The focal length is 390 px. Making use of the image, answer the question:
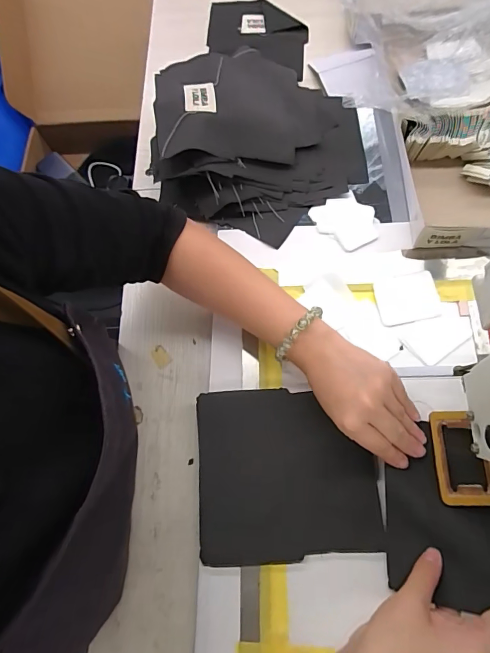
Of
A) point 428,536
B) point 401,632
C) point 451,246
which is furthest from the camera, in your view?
point 451,246

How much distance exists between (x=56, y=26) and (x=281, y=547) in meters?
0.98

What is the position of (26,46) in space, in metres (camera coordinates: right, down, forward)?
(-0.446, -0.572, 0.803)

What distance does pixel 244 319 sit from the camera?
0.38 m

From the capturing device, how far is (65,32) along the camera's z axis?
2.553 feet

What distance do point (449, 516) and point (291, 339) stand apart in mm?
203

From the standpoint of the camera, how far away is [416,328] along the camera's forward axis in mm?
414

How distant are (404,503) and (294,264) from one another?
0.863 feet

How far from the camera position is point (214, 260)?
14.54 inches

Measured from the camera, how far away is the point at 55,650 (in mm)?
257

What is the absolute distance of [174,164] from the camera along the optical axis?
0.44 meters

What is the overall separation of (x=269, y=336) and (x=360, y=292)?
0.12m

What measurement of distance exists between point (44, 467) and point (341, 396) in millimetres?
228

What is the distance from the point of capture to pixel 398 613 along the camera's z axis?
295mm

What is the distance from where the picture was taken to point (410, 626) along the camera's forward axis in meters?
0.29

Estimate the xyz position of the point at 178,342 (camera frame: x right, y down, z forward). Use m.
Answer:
(-0.077, 0.019, 0.453)

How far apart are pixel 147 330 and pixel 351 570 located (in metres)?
0.32

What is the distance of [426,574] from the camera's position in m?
0.31

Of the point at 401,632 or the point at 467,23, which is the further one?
the point at 467,23

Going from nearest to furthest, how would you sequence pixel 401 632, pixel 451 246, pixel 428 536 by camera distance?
pixel 401 632 < pixel 428 536 < pixel 451 246

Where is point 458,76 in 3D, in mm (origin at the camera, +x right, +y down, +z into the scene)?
(271, -318, 500)

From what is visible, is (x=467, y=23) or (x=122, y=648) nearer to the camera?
(x=122, y=648)

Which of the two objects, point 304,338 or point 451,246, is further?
point 451,246
